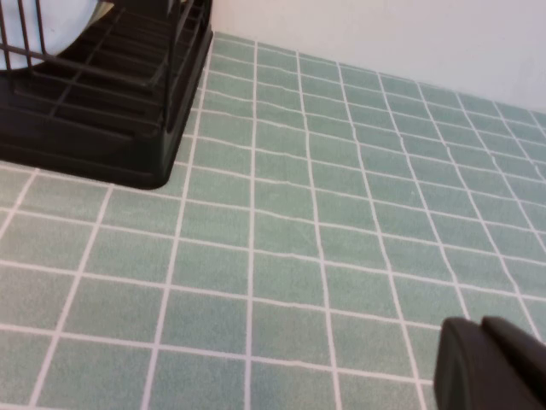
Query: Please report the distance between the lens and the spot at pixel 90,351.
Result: The z-distance from the camera to the spot at pixel 90,351 is 23.0 cm.
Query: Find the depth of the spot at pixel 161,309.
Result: The distance between the lens and the spot at pixel 161,309 is 25.4 cm.
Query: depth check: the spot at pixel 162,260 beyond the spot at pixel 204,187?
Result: no
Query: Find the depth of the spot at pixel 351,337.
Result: The estimated depth of the spot at pixel 351,337 from the camera is 27.1 cm.
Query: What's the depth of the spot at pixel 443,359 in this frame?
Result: The spot at pixel 443,359 sits 11.1 cm from the camera.
